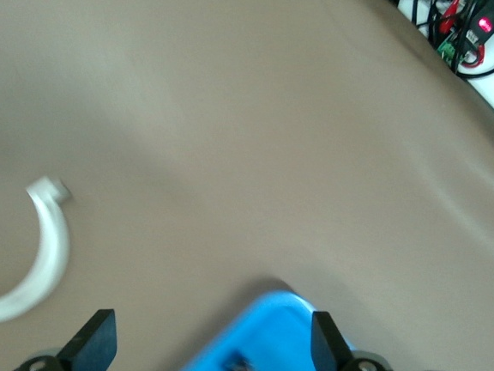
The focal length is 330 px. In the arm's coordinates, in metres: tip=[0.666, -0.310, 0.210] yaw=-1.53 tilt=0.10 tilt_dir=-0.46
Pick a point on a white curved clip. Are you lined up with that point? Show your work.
White curved clip: at (47, 192)
Spot straight below the gripper: (217, 257)
Error right in the image ≈ -0.184 m
Error up in the image ≈ 0.075 m
Image right, in the arm's axes = (cos(yaw), sin(yaw)) = (cos(-1.53), sin(-1.53)) = (0.041, -0.999)
Image up, in the arm's axes = (-sin(yaw), cos(yaw)) = (0.999, 0.041)
Move = error right * image right + error up * image up = -0.184 * (0.041, -0.999) + 0.075 * (0.999, 0.041) = (0.067, 0.187) m
Goal = tip + move = (0.666, -0.310) + (0.067, 0.187) = (0.733, -0.123) m
Length of the move = sqrt(0.067^2 + 0.187^2) = 0.199 m
Lined up (within 0.02 m)? 0.199 >= 0.02, so no
